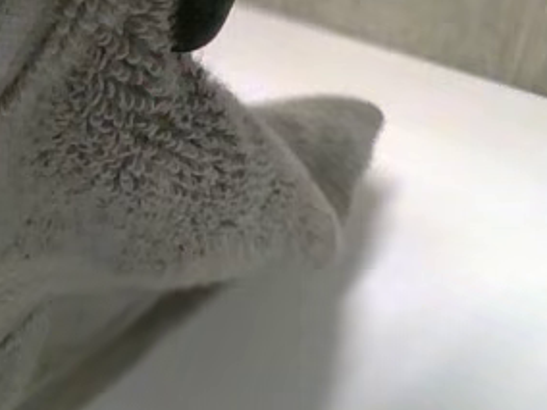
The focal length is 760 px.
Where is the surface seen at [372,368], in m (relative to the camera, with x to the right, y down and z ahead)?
(0.043, 0.072, 0.362)

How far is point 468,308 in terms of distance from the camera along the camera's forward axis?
407mm

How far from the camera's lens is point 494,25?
27.12 inches

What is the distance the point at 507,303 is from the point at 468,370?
6.1 centimetres

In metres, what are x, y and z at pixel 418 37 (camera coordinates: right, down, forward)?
(0.138, -0.161, 0.735)

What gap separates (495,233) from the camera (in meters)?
0.472

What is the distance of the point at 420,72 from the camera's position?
0.706 metres

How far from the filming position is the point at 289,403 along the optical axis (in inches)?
13.34

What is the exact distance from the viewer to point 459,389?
360 mm

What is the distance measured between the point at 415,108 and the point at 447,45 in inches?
4.80

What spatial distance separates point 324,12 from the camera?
0.785m

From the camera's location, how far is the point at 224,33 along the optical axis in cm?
75.6

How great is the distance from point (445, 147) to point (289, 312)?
23.8 centimetres

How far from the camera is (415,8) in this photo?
727 mm

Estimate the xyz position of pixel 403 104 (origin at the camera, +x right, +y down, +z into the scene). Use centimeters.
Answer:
(10.5, -8.3, 63.5)

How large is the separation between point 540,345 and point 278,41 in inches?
17.35
